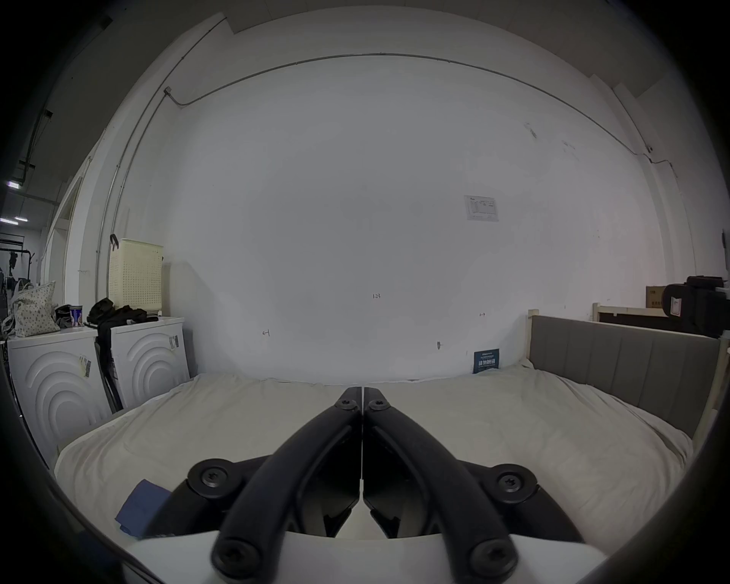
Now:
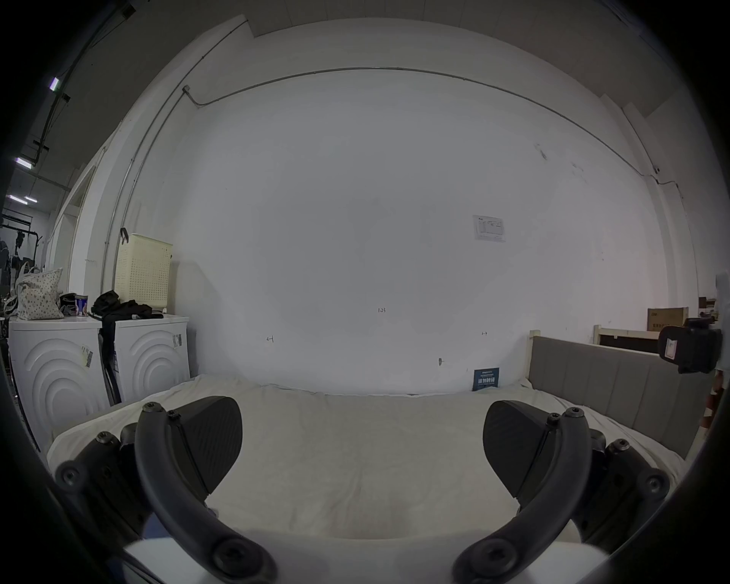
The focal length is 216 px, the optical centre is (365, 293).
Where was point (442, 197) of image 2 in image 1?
[432, 179]
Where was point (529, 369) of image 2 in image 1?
[529, 349]
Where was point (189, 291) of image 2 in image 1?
[183, 291]
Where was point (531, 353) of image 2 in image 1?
[530, 332]
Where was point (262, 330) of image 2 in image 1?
[257, 324]
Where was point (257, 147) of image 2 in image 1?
[242, 141]
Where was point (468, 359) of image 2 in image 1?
[465, 342]
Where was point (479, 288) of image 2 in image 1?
[474, 269]
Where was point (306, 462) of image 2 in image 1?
hidden
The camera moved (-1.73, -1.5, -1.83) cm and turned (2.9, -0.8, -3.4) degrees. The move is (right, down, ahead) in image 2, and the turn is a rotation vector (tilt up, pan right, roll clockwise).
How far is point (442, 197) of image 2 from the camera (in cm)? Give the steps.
Same point in image 1: (432, 179)
Lens distortion: too large to triangulate
Depth ≈ 118.5 cm
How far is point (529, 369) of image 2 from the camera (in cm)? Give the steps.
Same point in image 1: (529, 349)
Lens distortion: too large to triangulate
Depth ≈ 99.5 cm
